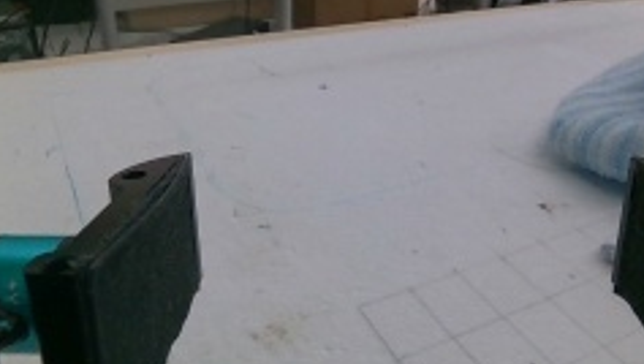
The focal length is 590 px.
Which is farther from the spot the photo was taken from, pixel <85, 74> or pixel <47, 50>?
A) pixel <85, 74>
B) pixel <47, 50>
=> B)
Estimate the camera's range to pixel <120, 256>.
A) 1.2 centimetres
B) 7.3 centimetres
C) 4.0 centimetres
D) 2.2 centimetres
=> B)
Say whether pixel <389, 283> is located less than 46 centimetres from the camera that shot this.
A) No
B) Yes
=> B)
How far away does pixel <139, 23> sit from the point where this was shot?
A) 154.6 centimetres
B) 418.8 centimetres
C) 93.9 centimetres
D) 254.5 centimetres
=> D)
Give me the direct distance from pixel <389, 283> to pixel <555, 351>.
A) 5.6 centimetres
B) 2.7 centimetres
C) 1.3 centimetres
=> A)
farther from camera: pixel <531, 71> or pixel <555, 351>?
A) pixel <555, 351>
B) pixel <531, 71>
=> B)
What's the straight distance from pixel <47, 50> over to pixel <85, 74>?
A) 188.5 centimetres
B) 380.4 centimetres
C) 768.0 centimetres
D) 93.4 centimetres
=> A)
